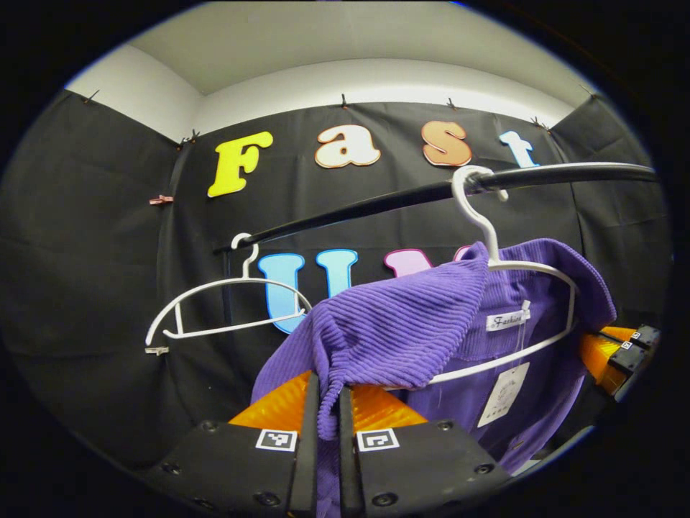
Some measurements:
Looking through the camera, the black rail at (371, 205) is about 22.5 cm away.
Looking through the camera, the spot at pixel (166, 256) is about 73.7 cm away.
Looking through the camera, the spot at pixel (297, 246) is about 70.4 cm away.
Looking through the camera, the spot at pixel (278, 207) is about 73.2 cm away.
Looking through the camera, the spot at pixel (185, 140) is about 84.1 cm away.
